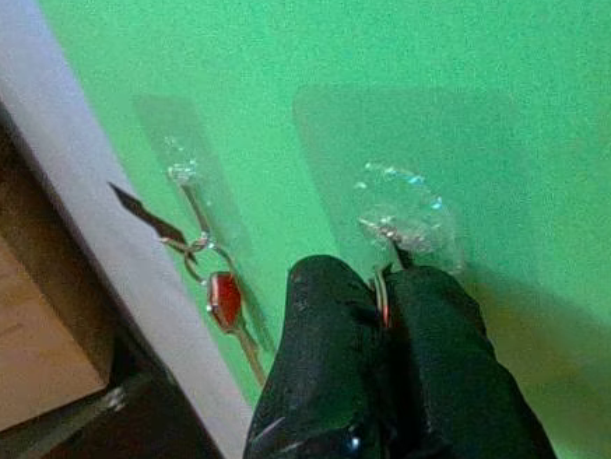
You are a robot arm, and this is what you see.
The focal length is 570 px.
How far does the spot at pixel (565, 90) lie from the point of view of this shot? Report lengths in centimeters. approx. 6.5 centimeters
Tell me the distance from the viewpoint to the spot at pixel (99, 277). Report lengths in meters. approx. 0.690 meters
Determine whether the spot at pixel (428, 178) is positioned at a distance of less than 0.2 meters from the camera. yes
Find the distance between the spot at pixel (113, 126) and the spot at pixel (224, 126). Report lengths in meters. approx. 0.117 meters
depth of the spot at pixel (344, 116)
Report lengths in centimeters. approx. 10.2 centimeters
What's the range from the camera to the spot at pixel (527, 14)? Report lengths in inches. approx. 2.5 inches
